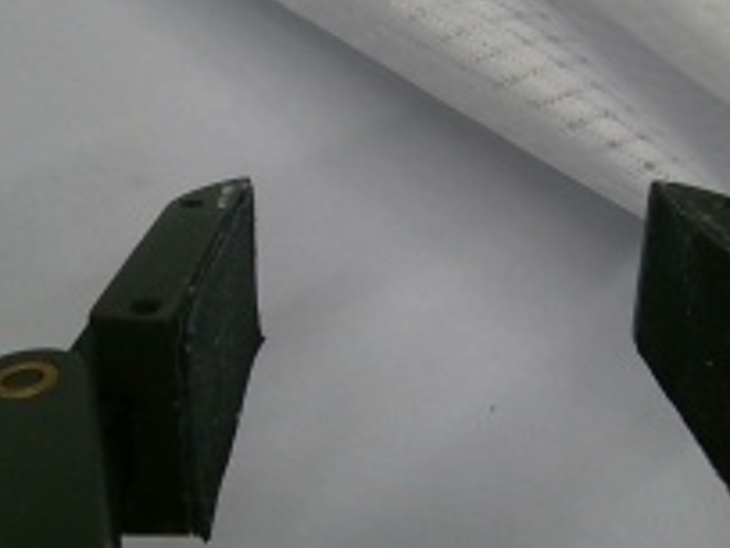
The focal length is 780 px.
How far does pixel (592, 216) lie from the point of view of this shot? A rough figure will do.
17 cm
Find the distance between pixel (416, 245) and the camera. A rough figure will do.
16 cm
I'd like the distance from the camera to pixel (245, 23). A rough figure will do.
16 cm
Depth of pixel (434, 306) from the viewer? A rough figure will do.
16 cm
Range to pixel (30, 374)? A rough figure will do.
7 cm
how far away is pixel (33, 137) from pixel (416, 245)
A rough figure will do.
8 cm
